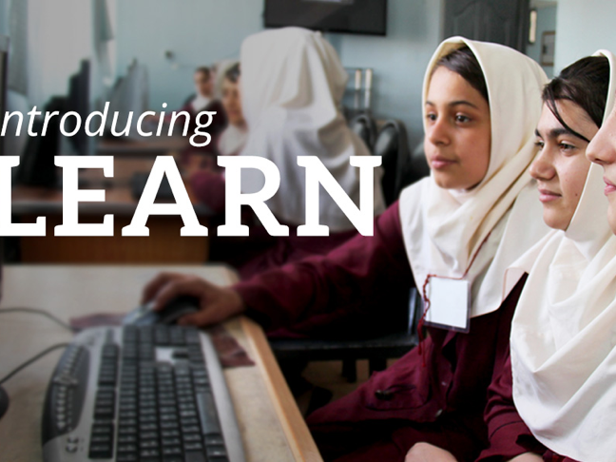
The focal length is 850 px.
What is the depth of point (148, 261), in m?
1.233
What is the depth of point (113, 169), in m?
1.152
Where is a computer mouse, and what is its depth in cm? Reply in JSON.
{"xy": [162, 314], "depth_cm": 108.4}
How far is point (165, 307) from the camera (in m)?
1.089
